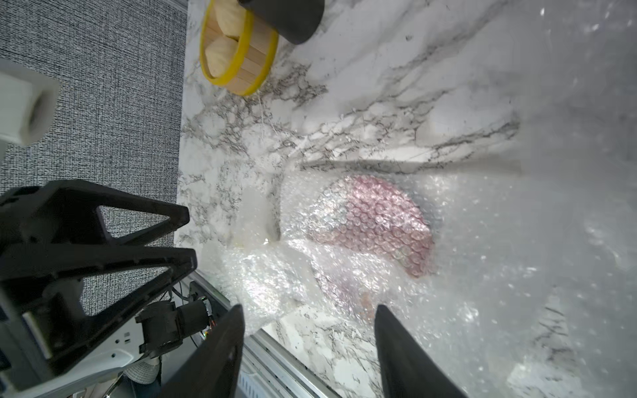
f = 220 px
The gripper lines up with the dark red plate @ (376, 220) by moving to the right.
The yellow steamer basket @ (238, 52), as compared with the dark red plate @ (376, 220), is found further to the left in the image.
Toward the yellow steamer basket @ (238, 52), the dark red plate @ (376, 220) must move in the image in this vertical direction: up.
